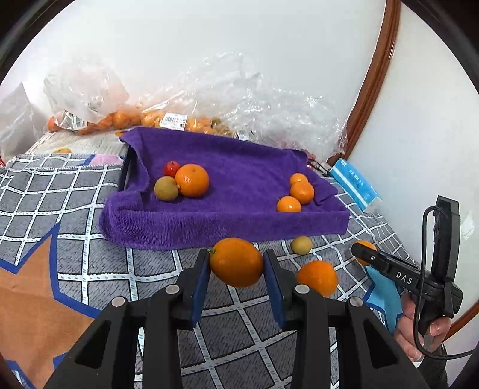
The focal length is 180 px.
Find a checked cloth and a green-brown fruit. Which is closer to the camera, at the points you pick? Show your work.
Checked cloth: at (90, 215), depth ≈ 13.7 cm
Green-brown fruit: at (166, 188), depth ≈ 18.2 cm
Compare the depths: 13.7 < 18.2
Answer: checked cloth
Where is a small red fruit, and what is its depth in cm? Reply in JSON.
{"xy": [171, 168], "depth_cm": 21.7}
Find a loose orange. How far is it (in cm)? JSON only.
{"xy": [318, 277], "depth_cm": 14.3}
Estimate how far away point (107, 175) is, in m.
0.19
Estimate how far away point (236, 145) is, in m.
0.34
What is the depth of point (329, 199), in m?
0.30
